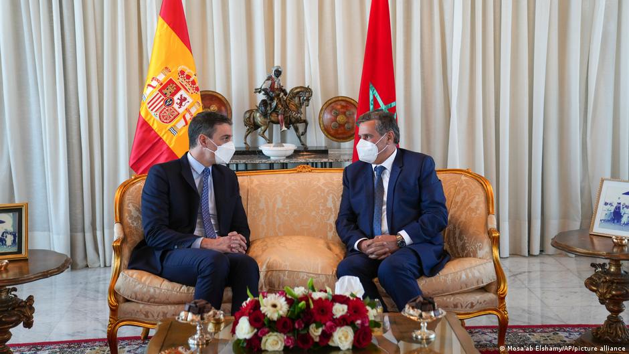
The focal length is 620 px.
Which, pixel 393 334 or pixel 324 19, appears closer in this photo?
pixel 393 334

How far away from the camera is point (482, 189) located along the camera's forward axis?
11.2 feet

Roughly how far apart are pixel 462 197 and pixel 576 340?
3.08 feet

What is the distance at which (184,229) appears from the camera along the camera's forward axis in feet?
10.5

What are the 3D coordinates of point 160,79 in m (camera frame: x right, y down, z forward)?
(-1.05, -0.66, 4.24)

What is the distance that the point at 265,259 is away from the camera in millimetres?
3141

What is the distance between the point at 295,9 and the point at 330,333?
339 cm

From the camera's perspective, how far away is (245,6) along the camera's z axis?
4934 mm

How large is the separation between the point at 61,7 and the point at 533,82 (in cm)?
376

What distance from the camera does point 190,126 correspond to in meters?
3.29

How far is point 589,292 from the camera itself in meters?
4.22

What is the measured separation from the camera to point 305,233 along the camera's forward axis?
3.57 metres

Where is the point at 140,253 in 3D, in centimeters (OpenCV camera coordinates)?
(-89, 39, 318)

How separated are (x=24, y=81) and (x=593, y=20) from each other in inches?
177

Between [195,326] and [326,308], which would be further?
[195,326]

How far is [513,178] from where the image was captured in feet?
17.1

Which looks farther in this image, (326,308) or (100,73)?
(100,73)

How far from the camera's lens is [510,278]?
4543 mm

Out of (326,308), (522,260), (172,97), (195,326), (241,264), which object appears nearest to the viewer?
(326,308)

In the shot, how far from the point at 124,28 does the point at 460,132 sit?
2.75m

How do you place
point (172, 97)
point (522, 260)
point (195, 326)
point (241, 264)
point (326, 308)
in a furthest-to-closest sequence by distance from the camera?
1. point (522, 260)
2. point (172, 97)
3. point (241, 264)
4. point (195, 326)
5. point (326, 308)

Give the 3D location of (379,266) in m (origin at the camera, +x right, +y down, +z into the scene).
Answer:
(0.32, 0.44, 3.09)

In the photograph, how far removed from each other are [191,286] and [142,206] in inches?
19.5
